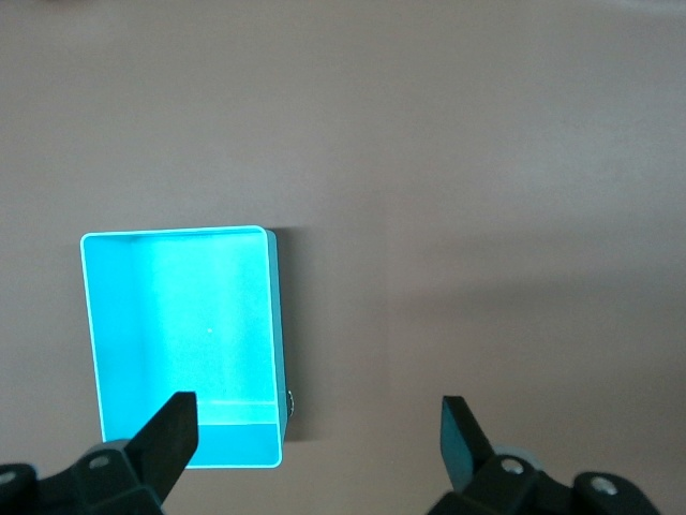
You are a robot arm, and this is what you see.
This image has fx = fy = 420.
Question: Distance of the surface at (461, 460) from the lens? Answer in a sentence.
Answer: The distance from the camera to the surface at (461, 460) is 4.9 in.

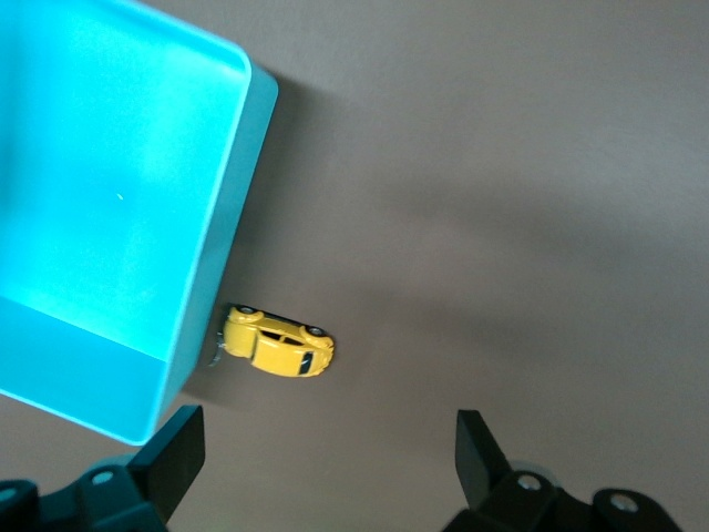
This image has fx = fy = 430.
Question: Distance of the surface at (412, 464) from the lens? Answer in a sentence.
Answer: The distance from the camera to the surface at (412, 464) is 18.1 in.

